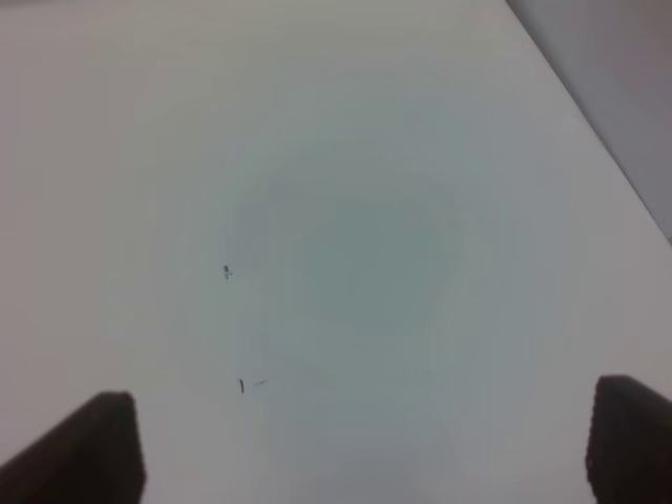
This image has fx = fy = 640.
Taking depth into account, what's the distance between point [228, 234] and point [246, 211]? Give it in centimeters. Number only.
2.5
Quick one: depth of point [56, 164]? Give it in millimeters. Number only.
508
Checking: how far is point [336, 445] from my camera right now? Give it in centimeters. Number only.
36.9
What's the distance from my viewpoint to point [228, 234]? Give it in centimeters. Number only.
46.6
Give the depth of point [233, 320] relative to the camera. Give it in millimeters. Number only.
421
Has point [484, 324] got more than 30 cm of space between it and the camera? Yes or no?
Yes
